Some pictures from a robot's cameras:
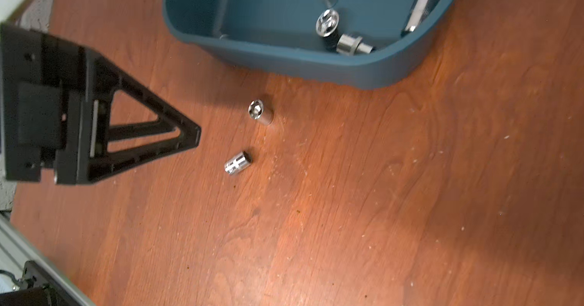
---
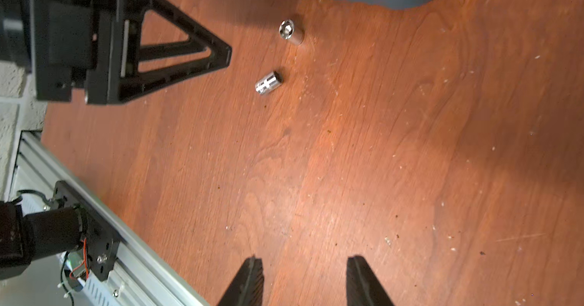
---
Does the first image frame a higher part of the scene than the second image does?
yes
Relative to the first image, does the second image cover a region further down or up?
down
